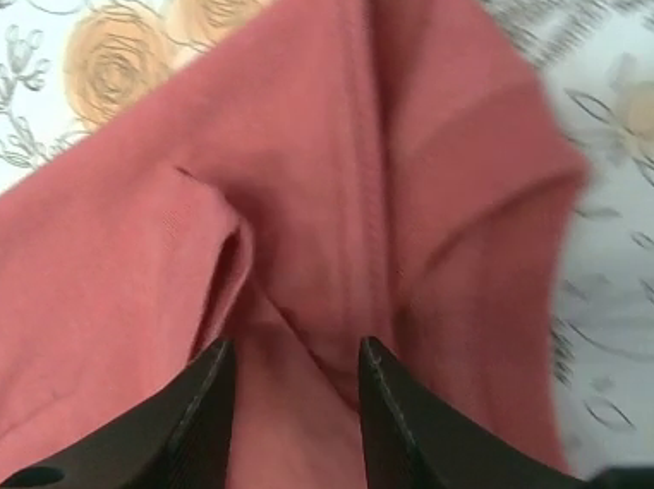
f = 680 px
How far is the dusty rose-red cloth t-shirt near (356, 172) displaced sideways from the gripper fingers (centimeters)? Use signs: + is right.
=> 1.4
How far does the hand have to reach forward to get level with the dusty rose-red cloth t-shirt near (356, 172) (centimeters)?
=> 3.4
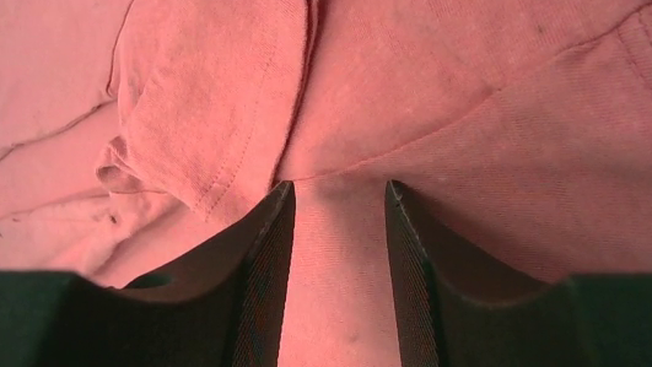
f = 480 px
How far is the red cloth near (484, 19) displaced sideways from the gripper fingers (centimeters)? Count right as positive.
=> 3.5
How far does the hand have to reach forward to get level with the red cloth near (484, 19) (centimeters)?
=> 1.4
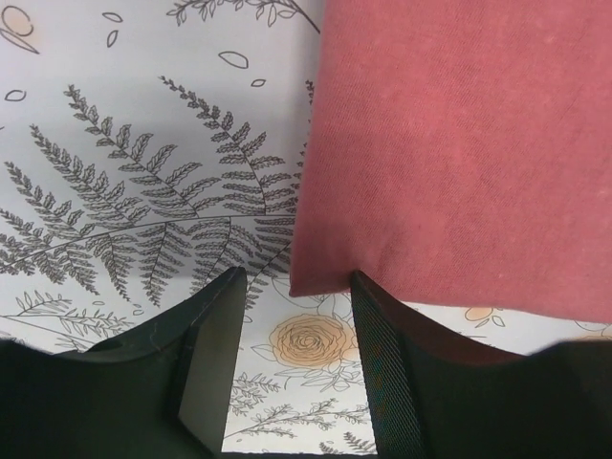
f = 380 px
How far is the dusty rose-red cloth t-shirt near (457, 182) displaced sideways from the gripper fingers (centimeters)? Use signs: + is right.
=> 5.1
